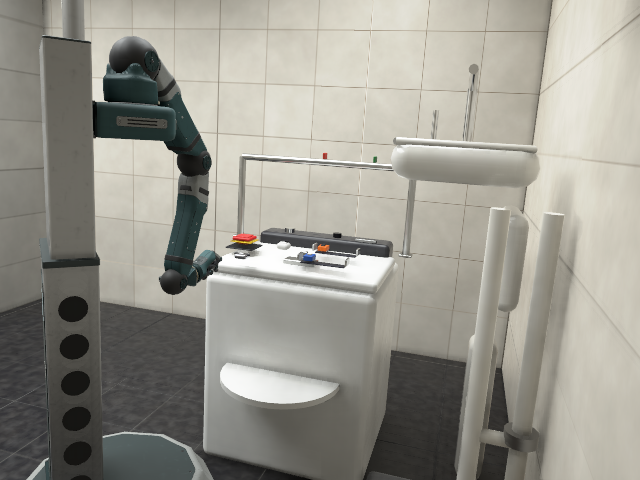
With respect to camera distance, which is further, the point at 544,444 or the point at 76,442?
the point at 544,444

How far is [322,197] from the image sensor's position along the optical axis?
308.2 centimetres

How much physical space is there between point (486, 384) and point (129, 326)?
2.366 meters

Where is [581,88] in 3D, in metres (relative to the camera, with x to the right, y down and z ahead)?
(0.792, -0.459, 1.588)

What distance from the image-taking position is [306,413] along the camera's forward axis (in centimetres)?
183.7

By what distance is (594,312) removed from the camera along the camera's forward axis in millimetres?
1145

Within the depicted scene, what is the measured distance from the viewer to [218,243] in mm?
3323

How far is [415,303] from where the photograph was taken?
3034mm

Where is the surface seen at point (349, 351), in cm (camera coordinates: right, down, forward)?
(9.9, 37.3, 175.2)

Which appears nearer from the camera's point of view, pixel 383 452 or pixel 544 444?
pixel 544 444

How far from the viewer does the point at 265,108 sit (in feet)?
10.128

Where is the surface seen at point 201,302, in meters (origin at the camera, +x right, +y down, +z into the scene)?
(-0.776, 0.409, 3.431)

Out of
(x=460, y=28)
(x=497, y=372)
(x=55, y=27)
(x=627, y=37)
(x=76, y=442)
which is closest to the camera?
(x=627, y=37)

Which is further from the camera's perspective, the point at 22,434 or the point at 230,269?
the point at 22,434

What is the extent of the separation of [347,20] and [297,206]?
1.075 metres

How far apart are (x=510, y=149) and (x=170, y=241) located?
104.0cm

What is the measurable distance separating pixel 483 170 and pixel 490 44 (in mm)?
1424

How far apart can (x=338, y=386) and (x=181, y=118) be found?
0.997m

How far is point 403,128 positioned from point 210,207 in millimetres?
1287

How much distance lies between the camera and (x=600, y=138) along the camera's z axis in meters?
1.275

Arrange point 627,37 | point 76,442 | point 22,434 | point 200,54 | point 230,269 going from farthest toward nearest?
point 200,54
point 22,434
point 230,269
point 76,442
point 627,37

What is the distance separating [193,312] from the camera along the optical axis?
11.355 feet

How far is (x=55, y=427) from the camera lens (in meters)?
1.227
